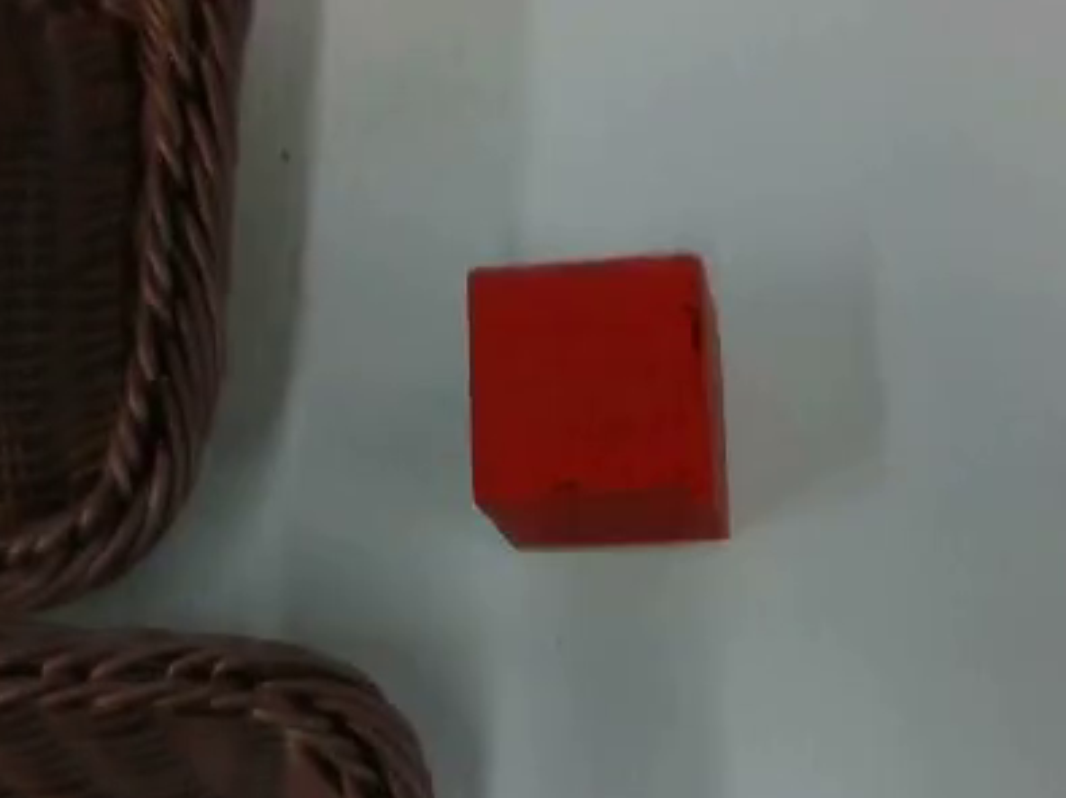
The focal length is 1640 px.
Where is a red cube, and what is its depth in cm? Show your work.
Location: (595, 354)
Endpoints: (587, 263), (604, 545)
Size in the image = sqrt((604 - 587)**2 + (545 - 263)**2) = 283 px
Physical size ~ 6.1 cm
Distance from the camera = focal length * physical size / size in the image = 1640 * 6.1 / 283 = 35.3 cm
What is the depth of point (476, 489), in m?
0.325
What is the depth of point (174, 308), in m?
0.323
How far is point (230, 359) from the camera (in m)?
0.391
